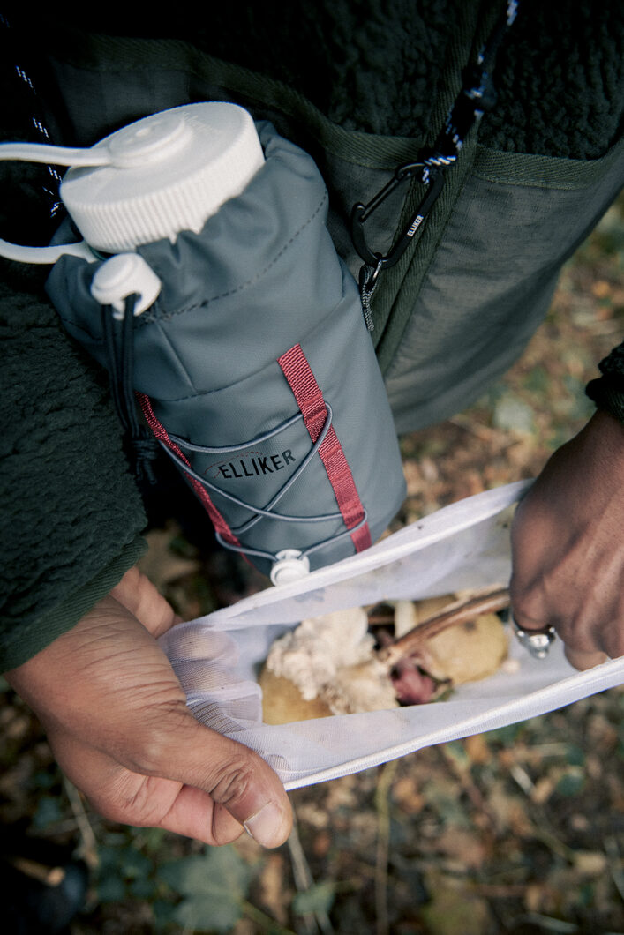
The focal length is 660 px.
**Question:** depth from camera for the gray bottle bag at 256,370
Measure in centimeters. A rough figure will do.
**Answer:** 25 centimeters

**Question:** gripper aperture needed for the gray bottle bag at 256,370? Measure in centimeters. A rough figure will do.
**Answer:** 9 centimeters

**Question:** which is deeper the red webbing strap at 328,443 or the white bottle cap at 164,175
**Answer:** the red webbing strap

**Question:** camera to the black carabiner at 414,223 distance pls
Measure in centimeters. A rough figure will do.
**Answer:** 27 centimeters

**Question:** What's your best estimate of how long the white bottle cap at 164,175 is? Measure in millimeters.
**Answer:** 70 millimeters

